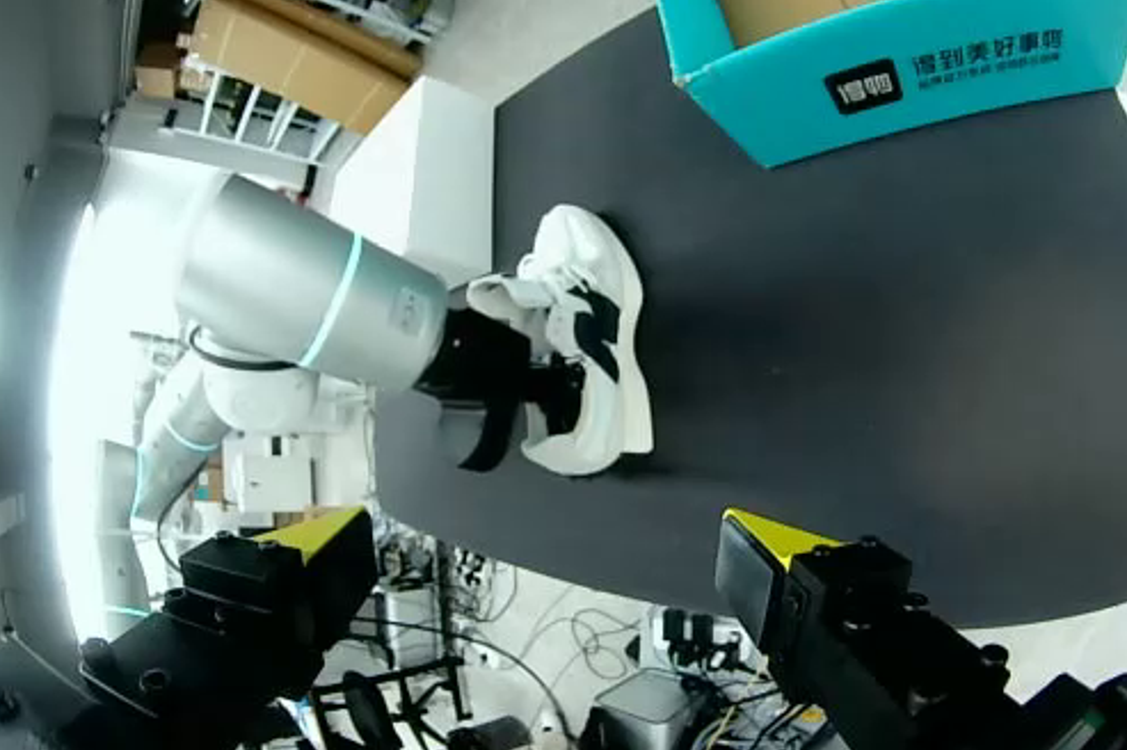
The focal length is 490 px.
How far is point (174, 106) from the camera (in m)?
3.572
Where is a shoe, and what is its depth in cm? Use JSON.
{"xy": [574, 293], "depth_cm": 46.4}
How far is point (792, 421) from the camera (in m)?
0.364
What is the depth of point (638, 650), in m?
1.227
